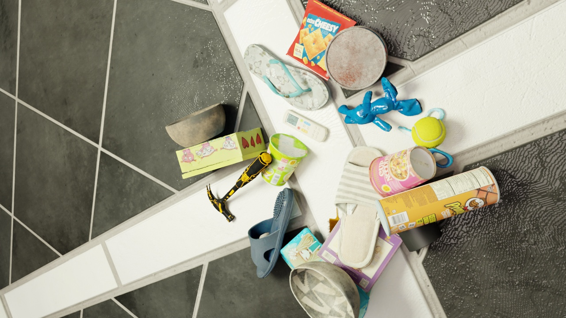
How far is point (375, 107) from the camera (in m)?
0.836
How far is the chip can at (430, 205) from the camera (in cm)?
78.9
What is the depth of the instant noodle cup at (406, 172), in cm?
82.9
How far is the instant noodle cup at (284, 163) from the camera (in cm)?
101.3
